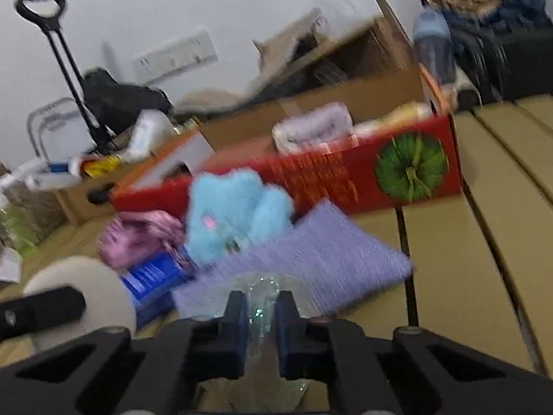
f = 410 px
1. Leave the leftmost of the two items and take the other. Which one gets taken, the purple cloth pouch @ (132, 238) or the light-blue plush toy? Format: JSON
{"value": "the light-blue plush toy"}
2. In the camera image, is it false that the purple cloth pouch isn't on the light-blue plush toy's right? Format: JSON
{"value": "no"}
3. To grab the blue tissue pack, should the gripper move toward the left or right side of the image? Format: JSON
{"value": "left"}
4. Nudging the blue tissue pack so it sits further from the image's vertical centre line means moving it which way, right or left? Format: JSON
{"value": "left"}
